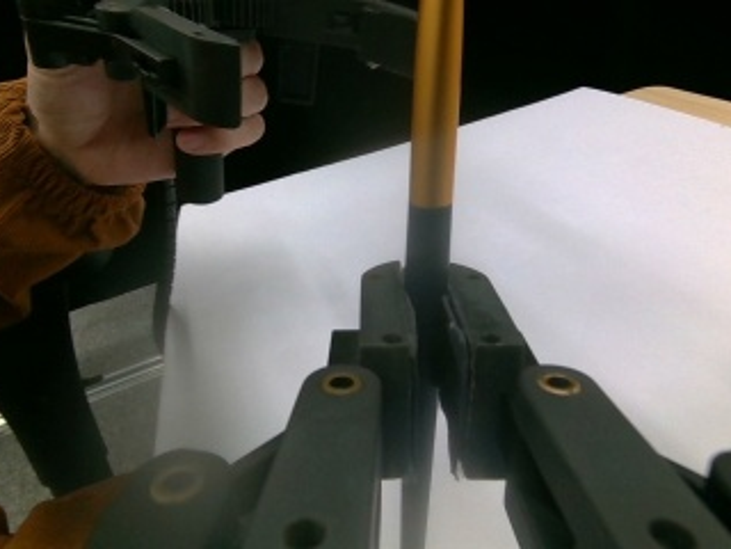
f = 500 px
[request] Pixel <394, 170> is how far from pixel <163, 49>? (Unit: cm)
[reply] 37.2 cm
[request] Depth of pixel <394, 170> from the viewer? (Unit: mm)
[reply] 500 mm
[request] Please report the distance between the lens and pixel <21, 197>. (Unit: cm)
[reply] 26.8 cm
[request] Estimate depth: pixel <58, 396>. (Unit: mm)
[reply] 449 mm
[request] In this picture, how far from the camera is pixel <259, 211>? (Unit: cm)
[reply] 48.7 cm
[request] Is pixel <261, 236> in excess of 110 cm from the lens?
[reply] no
